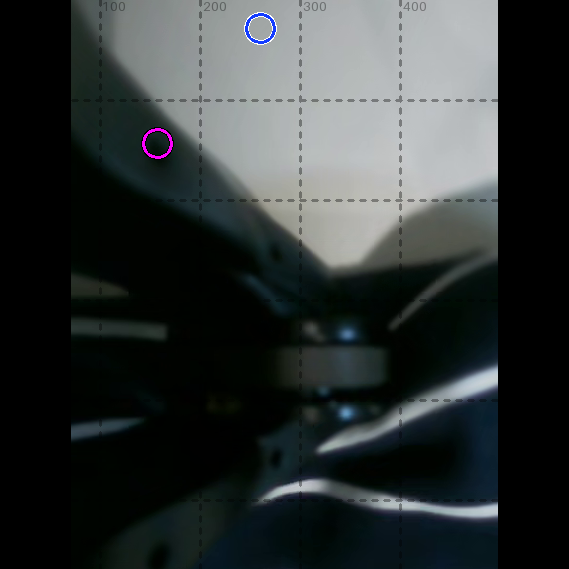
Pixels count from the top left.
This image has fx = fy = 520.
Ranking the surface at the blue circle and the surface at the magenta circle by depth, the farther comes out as the surface at the blue circle.
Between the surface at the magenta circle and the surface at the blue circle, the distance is 6.2 cm.
